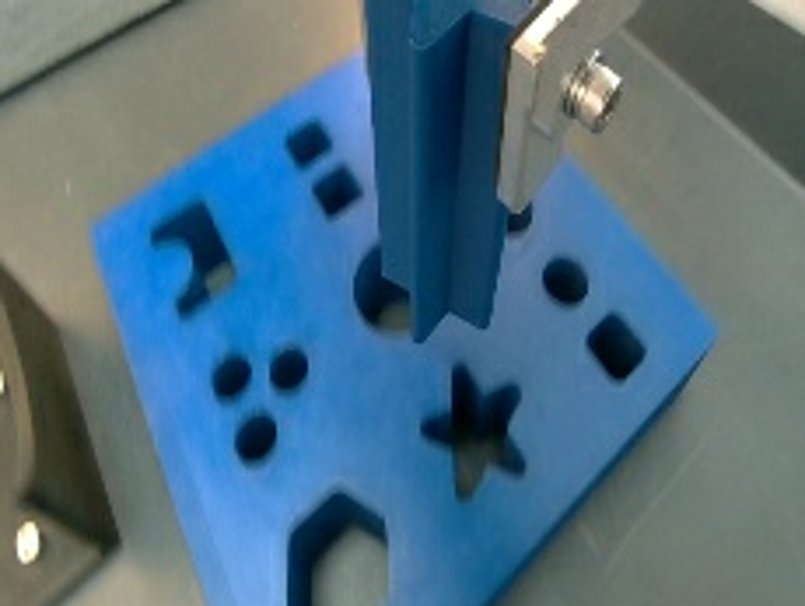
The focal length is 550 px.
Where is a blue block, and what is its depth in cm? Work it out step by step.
Pixel: (250, 295)
Edges: (186, 169), (527, 559)
Span in the image = √((527 − 186)² + (559 − 169)²) = 518 px
Actual span ≈ 22.8 cm
Depth = focal length × actual span / span in the image = 550 × 22.8 / 518 = 24.2 cm
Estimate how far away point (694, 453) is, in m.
0.275
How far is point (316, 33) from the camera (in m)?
0.426
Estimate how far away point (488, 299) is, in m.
0.171
